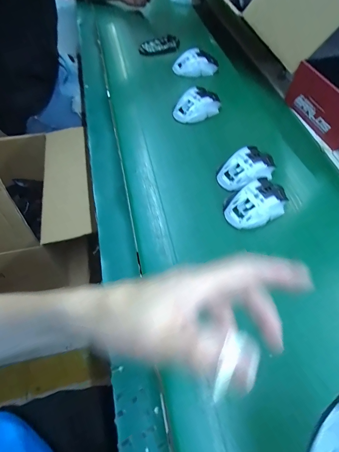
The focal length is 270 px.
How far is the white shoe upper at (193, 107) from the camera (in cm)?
55.9
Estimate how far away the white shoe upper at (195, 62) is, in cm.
64.4
